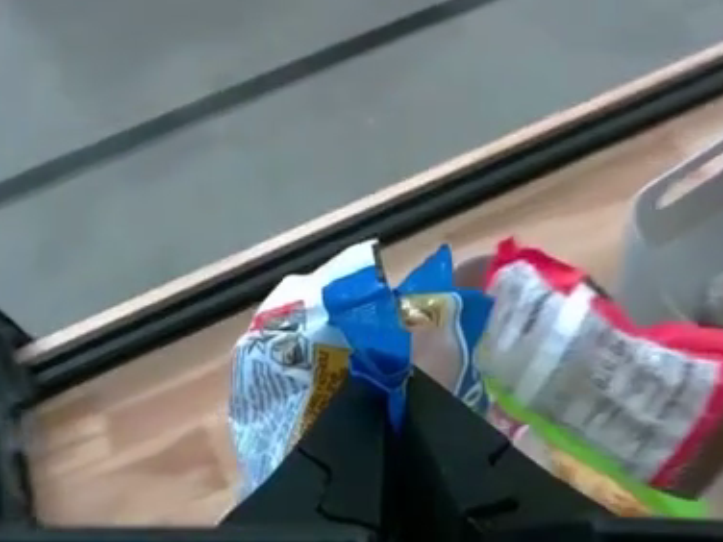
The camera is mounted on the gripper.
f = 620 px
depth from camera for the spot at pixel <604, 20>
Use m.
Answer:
1.708
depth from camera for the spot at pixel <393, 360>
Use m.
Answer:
0.094
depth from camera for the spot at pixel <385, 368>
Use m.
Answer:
0.095
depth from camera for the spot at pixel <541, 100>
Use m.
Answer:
1.570
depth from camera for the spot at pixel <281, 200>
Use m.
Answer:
1.478
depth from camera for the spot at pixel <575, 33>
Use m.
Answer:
1.686
